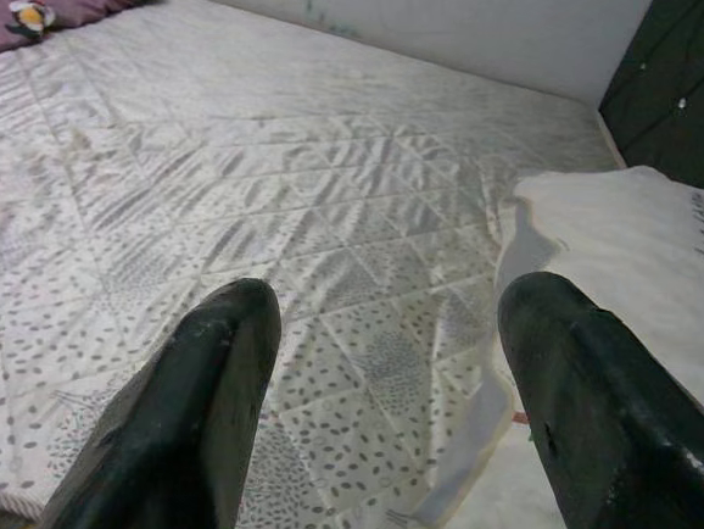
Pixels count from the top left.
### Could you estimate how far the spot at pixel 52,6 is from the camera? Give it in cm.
106.0 centimetres.

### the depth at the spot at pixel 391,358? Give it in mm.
532 millimetres.

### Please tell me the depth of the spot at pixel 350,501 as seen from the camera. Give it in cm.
40.3 centimetres.

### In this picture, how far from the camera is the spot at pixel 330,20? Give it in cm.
137.5 centimetres.

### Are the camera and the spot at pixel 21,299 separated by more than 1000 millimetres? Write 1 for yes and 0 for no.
0

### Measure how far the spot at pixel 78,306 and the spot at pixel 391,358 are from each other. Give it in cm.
32.5 centimetres.

